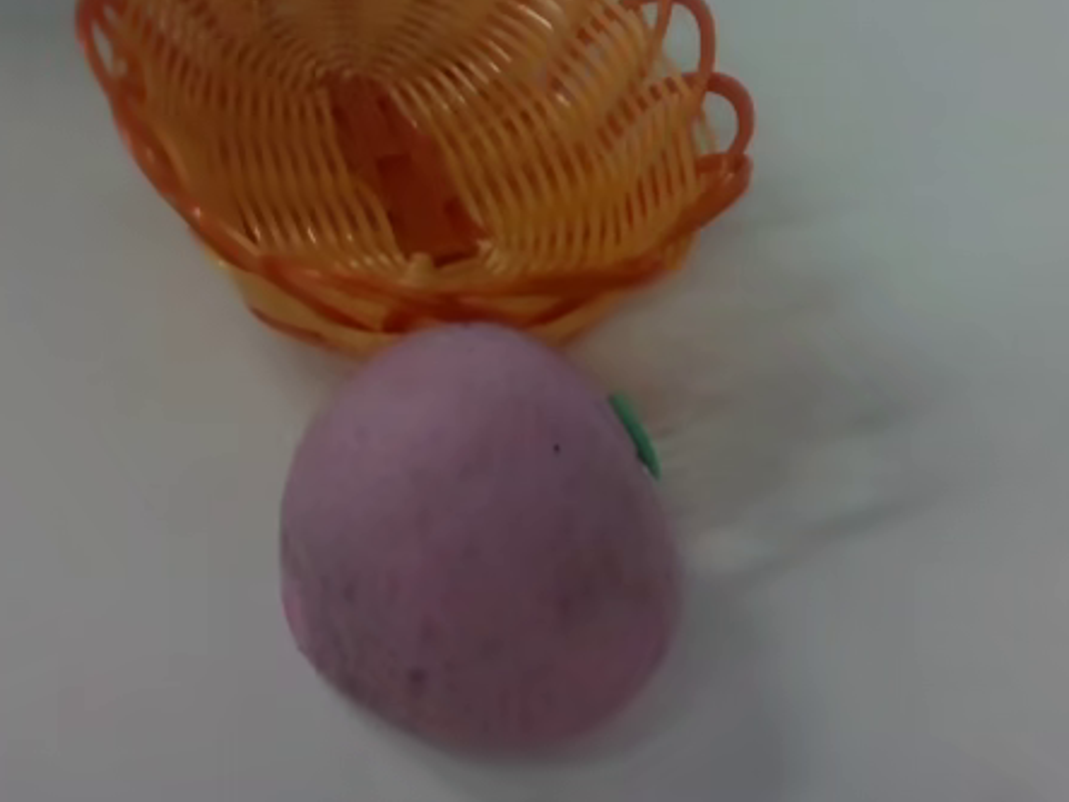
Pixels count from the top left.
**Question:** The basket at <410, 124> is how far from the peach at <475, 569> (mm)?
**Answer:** 144 millimeters

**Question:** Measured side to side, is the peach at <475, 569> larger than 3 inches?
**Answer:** nope

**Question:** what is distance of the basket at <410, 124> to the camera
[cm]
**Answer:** 33.1 centimeters

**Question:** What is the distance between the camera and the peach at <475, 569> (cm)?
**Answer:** 20.7 centimeters

